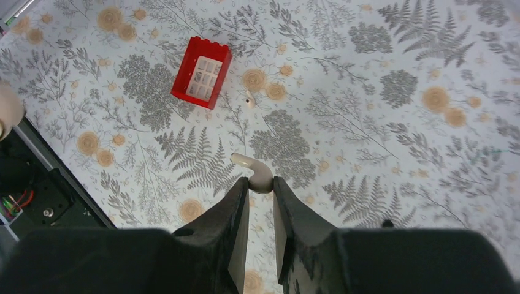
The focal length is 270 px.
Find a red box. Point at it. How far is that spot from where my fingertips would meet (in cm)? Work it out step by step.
Where the fingertips would meet: pixel (261, 182), depth ≈ 14.9 cm
Red box: pixel (205, 48), depth ≈ 42.6 cm
Ahead = object depth - fingertip depth = 42.6 - 14.9 = 27.7 cm
Right of the fingertips ≈ -9.2 cm
Down from the fingertips ≈ -18.2 cm
Total distance = √(ahead² + right² + down²) = √(27.7² + (-9.2)² + (-18.2)²) = 34.4 cm
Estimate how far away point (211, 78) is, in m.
0.439
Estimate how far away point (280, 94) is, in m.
0.431
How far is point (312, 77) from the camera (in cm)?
42.8
